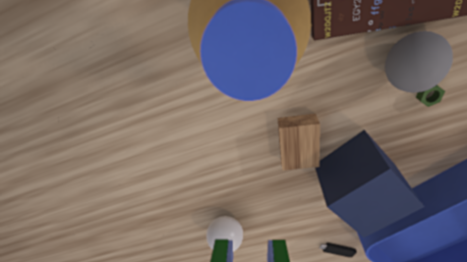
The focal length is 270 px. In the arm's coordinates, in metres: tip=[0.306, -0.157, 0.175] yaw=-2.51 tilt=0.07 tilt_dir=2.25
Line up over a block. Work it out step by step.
Block: pixel (299, 141)
Going straight down, the gripper lands at: (250, 128)
Gap right in the image ≈ 0.041 m
Gap up in the image ≈ -0.002 m
Image right, in the arm's axes = (cos(yaw), sin(yaw)) = (cos(-2.51), sin(-2.51)) = (-0.807, -0.590)
Image up, in the arm's axes = (-sin(yaw), cos(yaw)) = (0.590, -0.807)
Move = gap right × image right + gap up × image up = 0.041 × (-0.807, -0.590) + (-0.002) × (0.590, -0.807) = (-0.034, -0.023) m
Target = tip + move = (0.306, -0.157) + (-0.034, -0.023) = (0.272, -0.180) m
Length of the move = √((-0.034)² + (-0.023)²) = 0.041 m
Lined up to begin with (within 0.02 m)? 0.041 ≥ 0.02, so no
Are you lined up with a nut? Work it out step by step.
Nut: pixel (433, 98)
Going straight down, the gripper lands at: (250, 128)
Gap right in the image ≈ 0.147 m
Gap up in the image ≈ 0.033 m
Image right, in the arm's axes = (cos(yaw), sin(yaw)) = (cos(-2.51), sin(-2.51)) = (-0.807, -0.590)
Image up, in the arm's axes = (-sin(yaw), cos(yaw)) = (0.590, -0.807)
Move = gap right × image right + gap up × image up = 0.147 × (-0.807, -0.590) + 0.033 × (0.590, -0.807) = (-0.099, -0.113) m
Target = tip + move = (0.306, -0.157) + (-0.099, -0.113) = (0.207, -0.270) m
Length of the move = √((-0.099)² + (-0.113)²) = 0.150 m
Lined up (within 0.02 m)? 0.150 ≥ 0.02, so no
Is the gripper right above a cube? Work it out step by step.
Cube: pixel (365, 185)
Going straight down, the gripper lands at: (250, 128)
Gap right in the image ≈ 0.087 m
Gap up in the image ≈ -0.017 m
Image right, in the arm's axes = (cos(yaw), sin(yaw)) = (cos(-2.51), sin(-2.51)) = (-0.807, -0.590)
Image up, in the arm's axes = (-sin(yaw), cos(yaw)) = (0.590, -0.807)
Move = gap right × image right + gap up × image up = 0.087 × (-0.807, -0.590) + (-0.017) × (0.590, -0.807) = (-0.080, -0.038) m
Target = tip + move = (0.306, -0.157) + (-0.080, -0.038) = (0.226, -0.195) m
Length of the move = √((-0.080)² + (-0.038)²) = 0.089 m
Lined up (within 0.02 m)? 0.089 ≥ 0.02, so no
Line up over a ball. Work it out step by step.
Ball: pixel (224, 231)
Going straight down, the gripper lands at: (250, 128)
Gap right in the image ≈ -0.026 m
Gap up in the image ≈ -0.105 m
Image right, in the arm's axes = (cos(yaw), sin(yaw)) = (cos(-2.51), sin(-2.51)) = (-0.807, -0.590)
Image up, in the arm's axes = (-sin(yaw), cos(yaw)) = (0.590, -0.807)
Move = gap right × image right + gap up × image up = -0.026 × (-0.807, -0.590) + (-0.105) × (0.590, -0.807) = (-0.041, 0.100) m
Target = tip + move = (0.306, -0.157) + (-0.041, 0.100) = (0.265, -0.057) m
Length of the move = √((-0.041)² + 0.100²) = 0.108 m
Lined up to begin with (within 0.02 m)? 0.108 ≥ 0.02, so no
